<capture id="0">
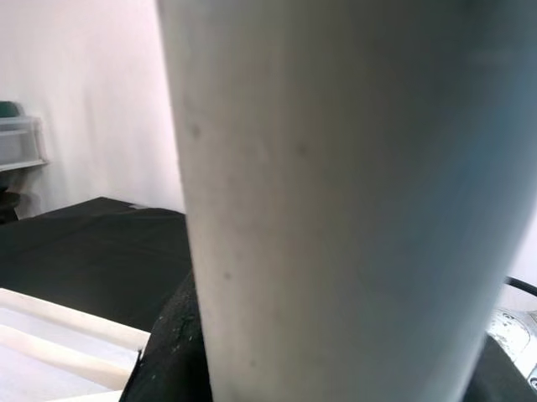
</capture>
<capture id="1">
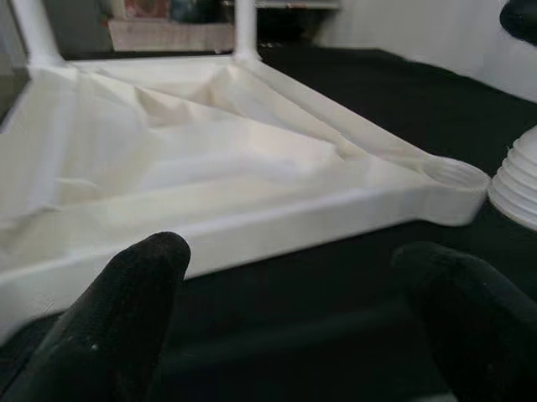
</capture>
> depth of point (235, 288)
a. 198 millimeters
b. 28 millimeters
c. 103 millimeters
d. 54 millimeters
a. 198 millimeters
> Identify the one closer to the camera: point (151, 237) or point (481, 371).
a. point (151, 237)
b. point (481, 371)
b. point (481, 371)
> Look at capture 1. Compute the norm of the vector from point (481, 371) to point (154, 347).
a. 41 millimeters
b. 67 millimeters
b. 67 millimeters
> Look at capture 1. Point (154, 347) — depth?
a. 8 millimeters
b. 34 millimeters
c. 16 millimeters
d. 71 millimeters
d. 71 millimeters
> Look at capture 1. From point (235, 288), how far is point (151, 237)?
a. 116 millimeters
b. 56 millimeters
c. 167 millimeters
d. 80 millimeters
a. 116 millimeters
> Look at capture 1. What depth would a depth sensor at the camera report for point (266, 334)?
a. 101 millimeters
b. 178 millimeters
b. 178 millimeters
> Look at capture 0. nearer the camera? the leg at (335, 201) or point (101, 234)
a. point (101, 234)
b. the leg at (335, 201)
b. the leg at (335, 201)
